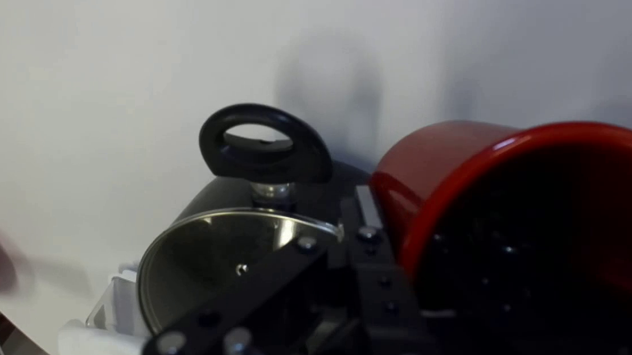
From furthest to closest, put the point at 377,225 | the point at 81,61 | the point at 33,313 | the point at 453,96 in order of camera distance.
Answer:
the point at 33,313
the point at 81,61
the point at 453,96
the point at 377,225

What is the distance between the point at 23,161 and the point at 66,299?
0.788 feet

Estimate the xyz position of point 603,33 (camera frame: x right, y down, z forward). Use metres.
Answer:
(0.179, -0.090, 0.267)

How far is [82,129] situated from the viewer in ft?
1.36

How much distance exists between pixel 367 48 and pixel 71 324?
435 millimetres

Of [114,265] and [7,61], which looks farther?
[114,265]

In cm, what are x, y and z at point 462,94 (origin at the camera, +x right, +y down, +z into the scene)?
(10.7, -6.1, 30.8)

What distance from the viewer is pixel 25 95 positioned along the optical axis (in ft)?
1.34

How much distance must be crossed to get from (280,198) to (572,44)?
0.695ft

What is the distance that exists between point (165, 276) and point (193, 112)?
0.473 ft

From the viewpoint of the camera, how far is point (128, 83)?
37.1 cm

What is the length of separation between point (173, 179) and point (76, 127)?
0.11 metres

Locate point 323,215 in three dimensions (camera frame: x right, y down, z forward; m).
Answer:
(0.005, 0.024, 0.266)

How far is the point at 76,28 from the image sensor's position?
352 mm

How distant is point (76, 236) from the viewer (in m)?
0.51

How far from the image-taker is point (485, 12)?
0.902 feet

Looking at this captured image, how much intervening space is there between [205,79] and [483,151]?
28.0 cm

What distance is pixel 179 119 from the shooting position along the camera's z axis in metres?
0.38

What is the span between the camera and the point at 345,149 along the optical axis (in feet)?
1.17

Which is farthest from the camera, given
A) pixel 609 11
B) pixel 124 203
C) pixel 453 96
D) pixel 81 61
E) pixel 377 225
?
pixel 124 203

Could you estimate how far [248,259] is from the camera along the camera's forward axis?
28.0 cm

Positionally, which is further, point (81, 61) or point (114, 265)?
point (114, 265)
